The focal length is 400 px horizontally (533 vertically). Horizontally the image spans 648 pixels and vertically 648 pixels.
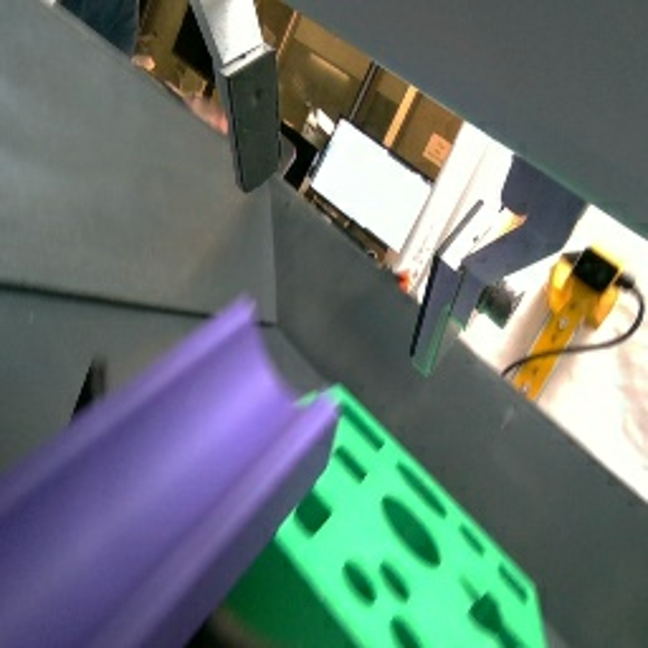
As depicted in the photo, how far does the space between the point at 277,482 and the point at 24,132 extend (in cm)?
33.0

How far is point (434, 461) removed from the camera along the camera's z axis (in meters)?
0.51

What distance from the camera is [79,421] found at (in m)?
0.13

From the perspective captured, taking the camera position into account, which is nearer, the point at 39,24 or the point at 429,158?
the point at 39,24

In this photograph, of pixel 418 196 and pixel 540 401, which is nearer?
pixel 540 401

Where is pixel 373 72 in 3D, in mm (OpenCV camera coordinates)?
(692, -2302, 4785)

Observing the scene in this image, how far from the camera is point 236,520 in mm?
118

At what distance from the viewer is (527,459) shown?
0.48m

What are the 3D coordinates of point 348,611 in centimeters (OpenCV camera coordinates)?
(1.5, 10.5, 19.1)

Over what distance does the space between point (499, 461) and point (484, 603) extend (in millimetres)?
219

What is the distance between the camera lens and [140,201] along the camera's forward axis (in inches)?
16.16

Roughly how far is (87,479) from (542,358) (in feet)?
1.81

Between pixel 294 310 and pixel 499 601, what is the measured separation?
40.2 centimetres

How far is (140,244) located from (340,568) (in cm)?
31.4

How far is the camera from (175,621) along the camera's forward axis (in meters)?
0.11

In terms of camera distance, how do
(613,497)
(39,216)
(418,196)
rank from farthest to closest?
(418,196)
(613,497)
(39,216)

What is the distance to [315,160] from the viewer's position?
2.74 meters

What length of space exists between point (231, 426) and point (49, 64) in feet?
1.13

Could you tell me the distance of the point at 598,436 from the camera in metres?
0.53

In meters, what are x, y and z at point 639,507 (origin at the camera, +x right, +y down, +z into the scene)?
(0.357, 0.153, 0.433)

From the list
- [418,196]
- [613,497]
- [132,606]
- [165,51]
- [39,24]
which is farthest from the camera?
[165,51]

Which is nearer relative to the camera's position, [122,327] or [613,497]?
[122,327]

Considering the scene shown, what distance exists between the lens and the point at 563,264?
0.53 meters
